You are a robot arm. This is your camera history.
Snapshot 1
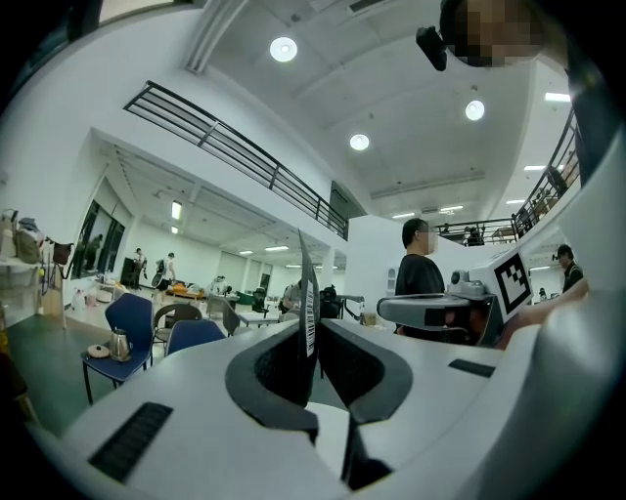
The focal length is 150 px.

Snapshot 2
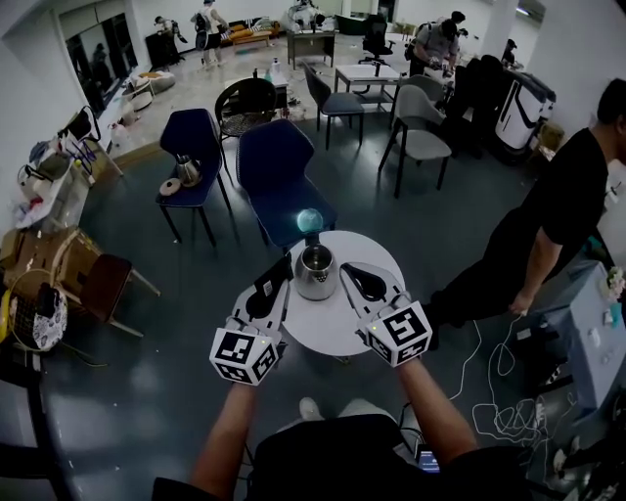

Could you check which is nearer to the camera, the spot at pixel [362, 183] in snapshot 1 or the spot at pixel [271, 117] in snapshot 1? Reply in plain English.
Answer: The spot at pixel [271, 117] in snapshot 1 is nearer.
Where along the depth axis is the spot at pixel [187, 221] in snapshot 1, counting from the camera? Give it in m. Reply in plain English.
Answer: The depth is 4.20 m.
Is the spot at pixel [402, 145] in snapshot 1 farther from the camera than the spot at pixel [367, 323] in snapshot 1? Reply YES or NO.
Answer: YES
